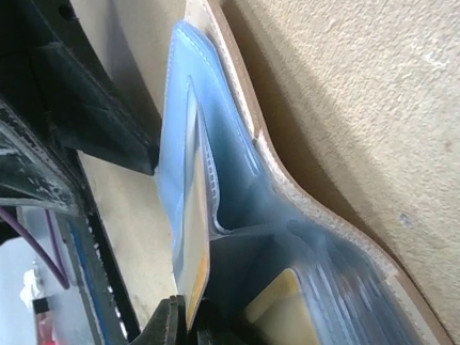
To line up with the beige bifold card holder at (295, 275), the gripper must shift right.
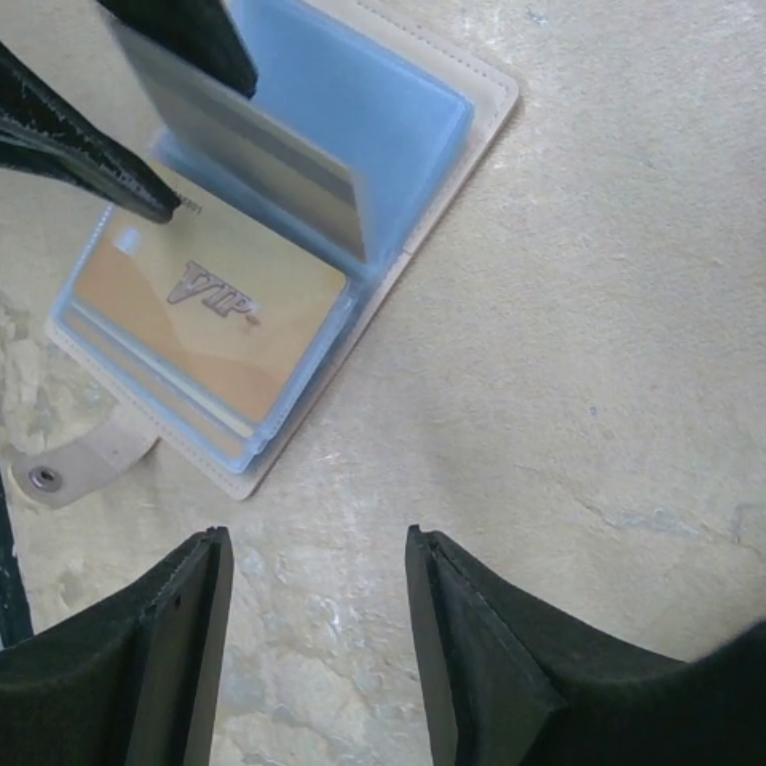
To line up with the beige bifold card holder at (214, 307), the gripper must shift left.
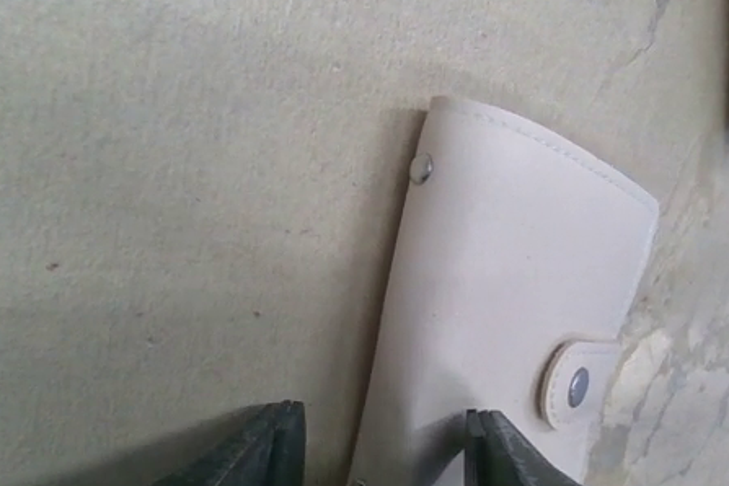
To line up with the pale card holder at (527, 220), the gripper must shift right.
